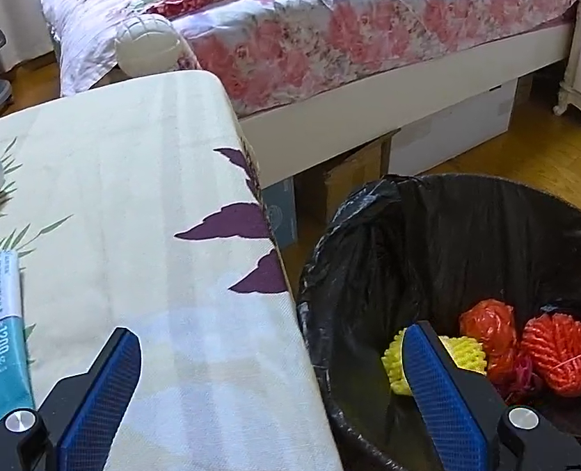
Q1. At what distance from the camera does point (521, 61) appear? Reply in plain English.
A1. Point (521, 61) lies at roughly 120.1 cm from the camera.

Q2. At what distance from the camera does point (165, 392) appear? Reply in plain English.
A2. Point (165, 392) lies at roughly 15.2 cm from the camera.

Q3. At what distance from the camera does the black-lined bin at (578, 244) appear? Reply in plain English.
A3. The black-lined bin at (578, 244) lies at roughly 30.8 cm from the camera.

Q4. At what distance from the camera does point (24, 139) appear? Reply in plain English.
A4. Point (24, 139) lies at roughly 30.1 cm from the camera.

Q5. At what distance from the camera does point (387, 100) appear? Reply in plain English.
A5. Point (387, 100) lies at roughly 93.1 cm from the camera.

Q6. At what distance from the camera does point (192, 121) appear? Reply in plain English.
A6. Point (192, 121) lies at roughly 29.8 cm from the camera.

